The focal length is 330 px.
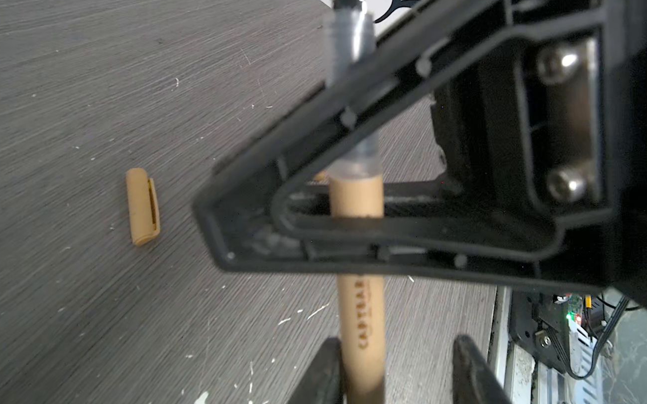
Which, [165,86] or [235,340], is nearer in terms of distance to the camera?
[235,340]

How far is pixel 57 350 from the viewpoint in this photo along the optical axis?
9.19 inches

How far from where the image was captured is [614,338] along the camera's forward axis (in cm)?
35.6

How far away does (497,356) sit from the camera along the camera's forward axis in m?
0.306

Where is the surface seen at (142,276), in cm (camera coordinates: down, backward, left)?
(4.5, -26.5, 11.8)

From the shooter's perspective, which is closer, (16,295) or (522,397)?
(16,295)

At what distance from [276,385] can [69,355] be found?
117 mm

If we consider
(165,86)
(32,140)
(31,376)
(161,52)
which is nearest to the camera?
(31,376)

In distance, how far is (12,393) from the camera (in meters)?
0.221

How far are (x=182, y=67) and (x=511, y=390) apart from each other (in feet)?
1.452

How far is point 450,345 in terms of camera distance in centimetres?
29.9

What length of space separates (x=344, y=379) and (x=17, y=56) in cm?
38.2

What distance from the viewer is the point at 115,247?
0.887 feet

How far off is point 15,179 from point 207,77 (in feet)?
0.577

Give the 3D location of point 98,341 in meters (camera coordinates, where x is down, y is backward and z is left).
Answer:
(0.075, -0.240, 0.128)

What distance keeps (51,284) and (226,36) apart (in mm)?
306

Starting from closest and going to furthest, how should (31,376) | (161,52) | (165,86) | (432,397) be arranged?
(31,376)
(432,397)
(165,86)
(161,52)

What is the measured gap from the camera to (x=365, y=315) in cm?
8.8

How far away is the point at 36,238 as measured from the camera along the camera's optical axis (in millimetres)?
261

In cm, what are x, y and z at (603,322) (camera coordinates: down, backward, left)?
(14.2, -36.4, -34.5)

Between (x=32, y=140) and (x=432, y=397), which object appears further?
(x=32, y=140)

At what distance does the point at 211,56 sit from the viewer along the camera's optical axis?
40.6cm

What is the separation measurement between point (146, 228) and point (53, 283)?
5.3 centimetres
